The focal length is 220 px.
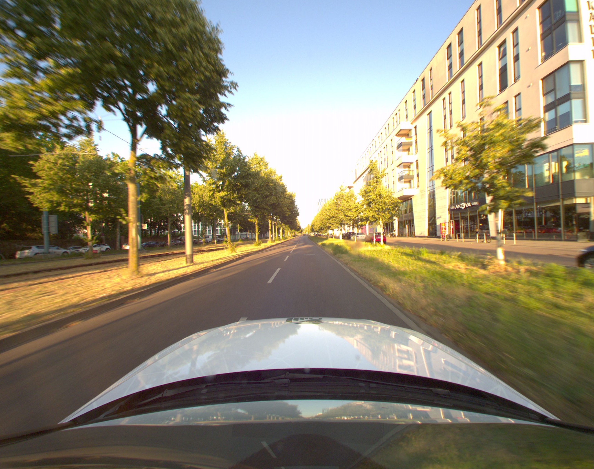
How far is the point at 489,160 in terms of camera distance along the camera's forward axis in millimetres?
6566

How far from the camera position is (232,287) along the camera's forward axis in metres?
6.63

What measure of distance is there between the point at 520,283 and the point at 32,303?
37.3 feet

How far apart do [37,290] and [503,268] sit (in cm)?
1402

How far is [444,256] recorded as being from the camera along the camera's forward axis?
1044 centimetres

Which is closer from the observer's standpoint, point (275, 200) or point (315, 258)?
point (315, 258)

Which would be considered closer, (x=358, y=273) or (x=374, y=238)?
(x=358, y=273)

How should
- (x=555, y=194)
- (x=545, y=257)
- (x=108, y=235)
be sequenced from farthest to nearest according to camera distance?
1. (x=108, y=235)
2. (x=555, y=194)
3. (x=545, y=257)

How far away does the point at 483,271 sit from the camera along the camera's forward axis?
22.6 ft

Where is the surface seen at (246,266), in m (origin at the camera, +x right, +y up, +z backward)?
(-2.70, -1.63, -11.05)

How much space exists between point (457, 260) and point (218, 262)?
11.2 metres

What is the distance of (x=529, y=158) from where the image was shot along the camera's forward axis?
695 cm

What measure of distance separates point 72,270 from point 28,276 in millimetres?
1750

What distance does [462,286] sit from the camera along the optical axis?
533 cm

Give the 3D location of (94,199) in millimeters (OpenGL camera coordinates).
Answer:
(-15812, 2553, -17008)

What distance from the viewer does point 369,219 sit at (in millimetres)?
16767

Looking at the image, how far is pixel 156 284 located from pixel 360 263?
7659 millimetres

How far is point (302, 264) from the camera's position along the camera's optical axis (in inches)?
445

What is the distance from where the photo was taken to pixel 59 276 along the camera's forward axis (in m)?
9.12

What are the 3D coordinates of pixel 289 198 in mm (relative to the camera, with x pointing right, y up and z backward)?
(-1832, 5469, -35570)

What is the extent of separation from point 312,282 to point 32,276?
11949mm

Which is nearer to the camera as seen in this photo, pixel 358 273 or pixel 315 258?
pixel 358 273

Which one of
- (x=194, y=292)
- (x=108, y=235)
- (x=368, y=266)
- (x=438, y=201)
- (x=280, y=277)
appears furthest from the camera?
(x=108, y=235)
